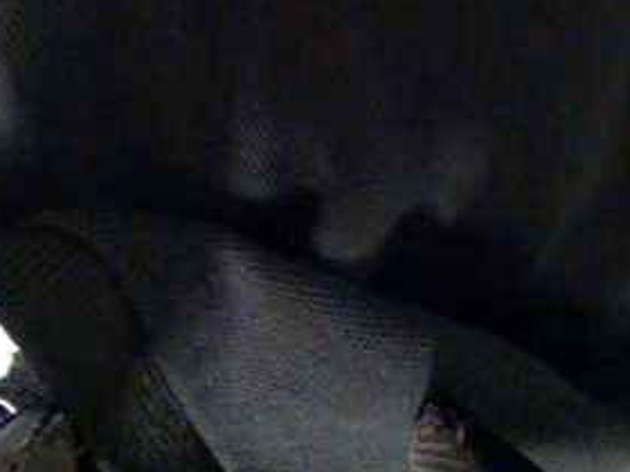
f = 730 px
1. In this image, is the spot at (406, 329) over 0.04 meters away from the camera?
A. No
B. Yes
B
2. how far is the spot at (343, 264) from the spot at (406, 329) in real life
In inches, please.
0.5 inches
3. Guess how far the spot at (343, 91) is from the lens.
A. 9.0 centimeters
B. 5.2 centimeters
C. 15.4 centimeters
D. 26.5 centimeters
A
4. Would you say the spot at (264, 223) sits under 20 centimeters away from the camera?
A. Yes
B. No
A
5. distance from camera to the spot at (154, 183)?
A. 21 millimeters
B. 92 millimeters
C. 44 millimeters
B
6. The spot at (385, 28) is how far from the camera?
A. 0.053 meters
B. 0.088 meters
B
